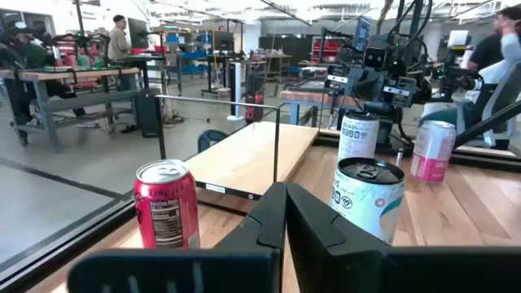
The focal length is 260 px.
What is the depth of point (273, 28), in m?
4.378
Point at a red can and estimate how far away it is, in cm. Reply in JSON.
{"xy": [165, 198], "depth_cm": 26.4}
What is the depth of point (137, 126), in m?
3.756
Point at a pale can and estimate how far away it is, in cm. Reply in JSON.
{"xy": [368, 184], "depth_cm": 20.5}
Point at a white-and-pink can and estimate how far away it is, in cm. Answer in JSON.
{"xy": [436, 131], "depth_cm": 51.7}
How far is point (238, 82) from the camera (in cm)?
395.6
